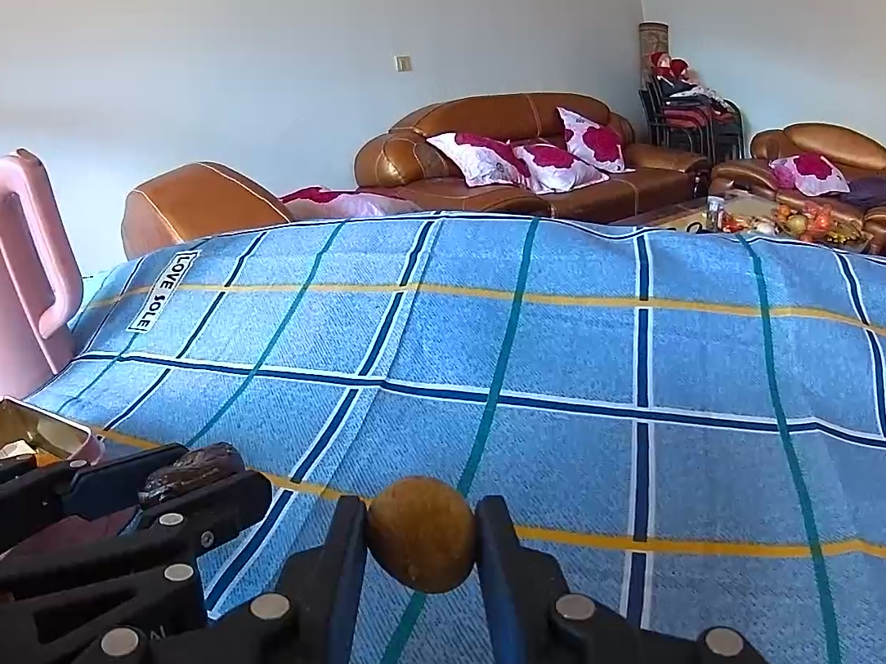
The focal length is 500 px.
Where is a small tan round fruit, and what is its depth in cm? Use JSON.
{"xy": [422, 545], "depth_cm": 10.5}
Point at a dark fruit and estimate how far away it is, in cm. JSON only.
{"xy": [190, 470], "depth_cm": 15.9}
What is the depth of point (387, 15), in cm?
218.0
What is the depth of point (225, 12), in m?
1.748
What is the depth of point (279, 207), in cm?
112.5
